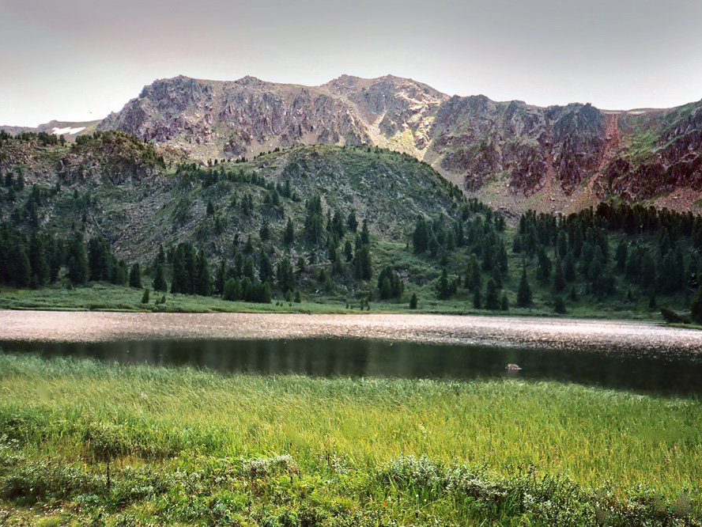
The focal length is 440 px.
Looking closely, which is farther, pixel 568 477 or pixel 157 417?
pixel 157 417

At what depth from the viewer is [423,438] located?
15306mm

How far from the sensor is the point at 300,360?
56.0 metres

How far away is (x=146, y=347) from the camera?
61.6 meters

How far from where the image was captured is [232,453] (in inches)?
530

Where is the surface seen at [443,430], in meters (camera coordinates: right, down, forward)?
(3.52, 6.41, 16.67)

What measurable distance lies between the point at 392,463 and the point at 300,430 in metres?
5.68

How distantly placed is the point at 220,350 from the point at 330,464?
52649 millimetres

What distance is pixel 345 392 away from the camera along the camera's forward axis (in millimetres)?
31773

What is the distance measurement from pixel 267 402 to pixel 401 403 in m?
8.14

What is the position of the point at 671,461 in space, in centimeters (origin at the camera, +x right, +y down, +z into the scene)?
(1089, 675, 1474)

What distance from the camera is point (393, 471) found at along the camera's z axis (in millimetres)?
11440

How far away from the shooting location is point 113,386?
2850cm

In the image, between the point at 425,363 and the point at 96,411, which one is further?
the point at 425,363

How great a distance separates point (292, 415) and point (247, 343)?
53319 millimetres

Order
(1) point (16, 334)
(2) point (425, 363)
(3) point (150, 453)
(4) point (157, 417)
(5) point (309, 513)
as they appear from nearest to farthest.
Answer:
(5) point (309, 513)
(3) point (150, 453)
(4) point (157, 417)
(2) point (425, 363)
(1) point (16, 334)

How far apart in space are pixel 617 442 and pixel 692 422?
443 inches

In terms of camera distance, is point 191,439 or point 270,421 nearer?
point 191,439

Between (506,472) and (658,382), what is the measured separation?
4427 cm

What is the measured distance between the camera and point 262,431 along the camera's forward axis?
52.4 ft

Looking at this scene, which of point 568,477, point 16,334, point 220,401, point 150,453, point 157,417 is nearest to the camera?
point 568,477

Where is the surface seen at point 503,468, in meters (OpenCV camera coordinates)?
(4.45, 5.96, 12.68)

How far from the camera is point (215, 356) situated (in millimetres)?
56178
